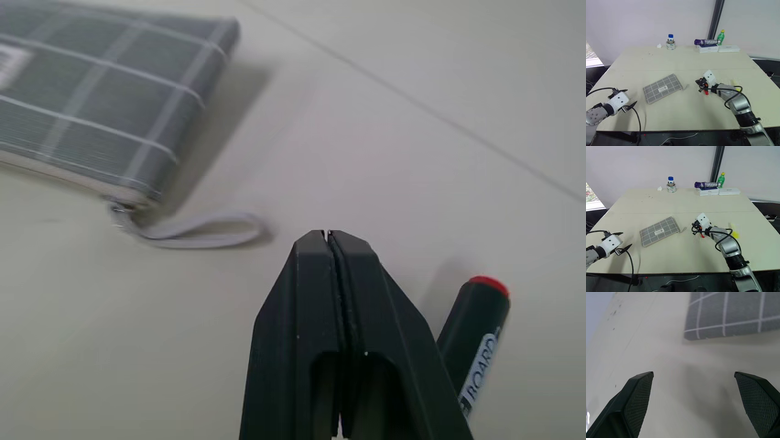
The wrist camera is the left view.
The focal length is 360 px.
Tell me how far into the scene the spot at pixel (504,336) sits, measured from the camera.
146 millimeters
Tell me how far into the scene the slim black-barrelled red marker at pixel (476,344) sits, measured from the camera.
134 millimeters
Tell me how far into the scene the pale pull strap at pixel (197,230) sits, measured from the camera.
161 millimeters
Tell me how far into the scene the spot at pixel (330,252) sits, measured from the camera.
78 millimeters
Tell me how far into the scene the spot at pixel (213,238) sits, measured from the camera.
159 millimeters
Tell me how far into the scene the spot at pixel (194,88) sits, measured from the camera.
184 millimeters
